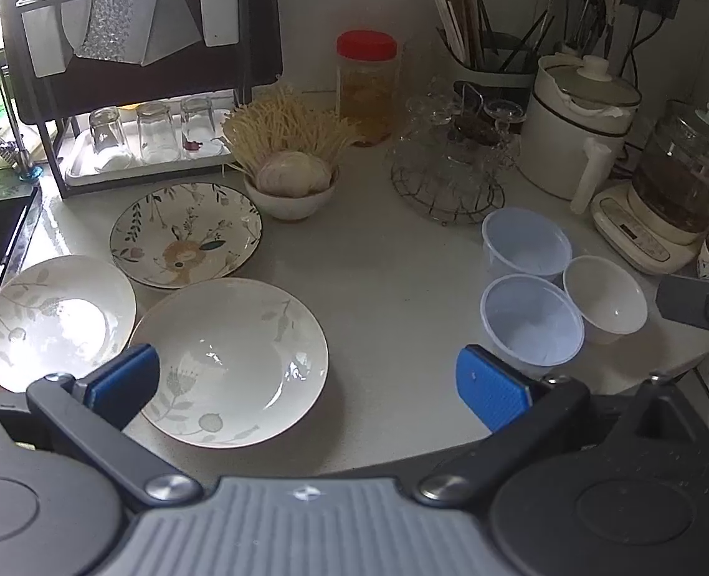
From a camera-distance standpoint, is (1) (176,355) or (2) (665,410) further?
(1) (176,355)

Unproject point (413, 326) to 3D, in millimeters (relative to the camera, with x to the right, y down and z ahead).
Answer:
(63, 41, 499)

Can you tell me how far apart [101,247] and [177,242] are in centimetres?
10.3

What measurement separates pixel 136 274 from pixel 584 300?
21.09 inches

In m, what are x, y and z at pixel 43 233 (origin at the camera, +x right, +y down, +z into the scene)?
(-0.415, -0.065, 0.530)

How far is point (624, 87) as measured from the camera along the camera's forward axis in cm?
58.1

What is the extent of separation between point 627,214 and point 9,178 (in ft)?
3.23

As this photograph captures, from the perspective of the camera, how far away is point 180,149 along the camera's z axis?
645mm

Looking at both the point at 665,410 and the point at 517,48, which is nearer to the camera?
the point at 665,410

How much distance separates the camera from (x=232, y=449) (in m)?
0.38

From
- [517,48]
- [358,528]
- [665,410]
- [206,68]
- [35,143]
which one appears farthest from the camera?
[517,48]

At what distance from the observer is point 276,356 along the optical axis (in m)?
0.45

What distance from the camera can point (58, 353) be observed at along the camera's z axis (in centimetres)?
41.1

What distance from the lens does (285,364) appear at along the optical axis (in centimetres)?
44.2

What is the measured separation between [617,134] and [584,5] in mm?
247

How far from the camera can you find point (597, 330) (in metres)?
0.46

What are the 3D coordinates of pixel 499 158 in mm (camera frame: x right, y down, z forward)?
(197, -169, 591)

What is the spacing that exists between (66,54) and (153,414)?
0.44m

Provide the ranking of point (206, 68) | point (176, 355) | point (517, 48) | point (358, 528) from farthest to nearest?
1. point (517, 48)
2. point (206, 68)
3. point (176, 355)
4. point (358, 528)

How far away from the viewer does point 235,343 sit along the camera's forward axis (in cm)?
45.1

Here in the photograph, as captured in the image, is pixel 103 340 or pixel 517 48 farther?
pixel 517 48

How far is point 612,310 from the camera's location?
529 millimetres

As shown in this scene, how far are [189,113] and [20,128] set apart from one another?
318 mm
